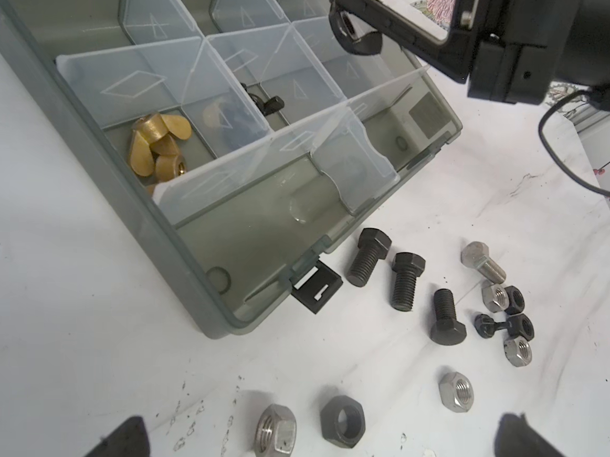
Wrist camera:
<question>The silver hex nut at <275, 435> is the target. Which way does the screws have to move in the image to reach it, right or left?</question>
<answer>left</answer>
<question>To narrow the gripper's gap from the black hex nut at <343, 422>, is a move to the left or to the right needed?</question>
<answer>right</answer>
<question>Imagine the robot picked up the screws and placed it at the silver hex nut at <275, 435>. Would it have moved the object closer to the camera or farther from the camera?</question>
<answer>closer</answer>
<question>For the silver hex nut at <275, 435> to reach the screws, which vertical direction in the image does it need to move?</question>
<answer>up</answer>
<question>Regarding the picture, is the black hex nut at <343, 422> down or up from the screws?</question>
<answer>down</answer>
